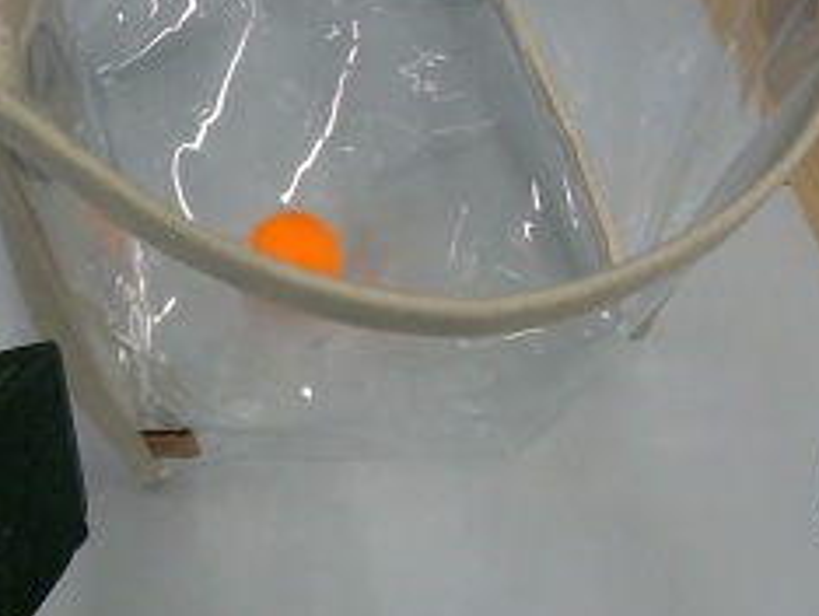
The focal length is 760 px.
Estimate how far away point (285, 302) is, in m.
0.117
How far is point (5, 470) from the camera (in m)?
0.072
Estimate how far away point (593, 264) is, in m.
0.356
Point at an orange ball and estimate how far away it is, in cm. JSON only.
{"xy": [295, 239], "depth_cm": 33.9}
